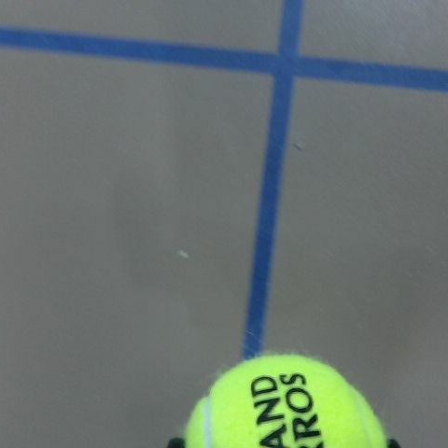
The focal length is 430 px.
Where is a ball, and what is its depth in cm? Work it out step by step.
Position in the image: (275, 400)
Endpoints: (199, 401), (366, 401)
Span in the image = 366 − 199 = 167 px
Physical span ≈ 5.3 cm
Distance from the camera = focal length × physical span ÷ span in the image = 430 × 5.3 ÷ 167 = 13.6 cm
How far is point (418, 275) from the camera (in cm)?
21.4
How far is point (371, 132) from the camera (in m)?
0.211
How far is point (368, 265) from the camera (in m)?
0.216
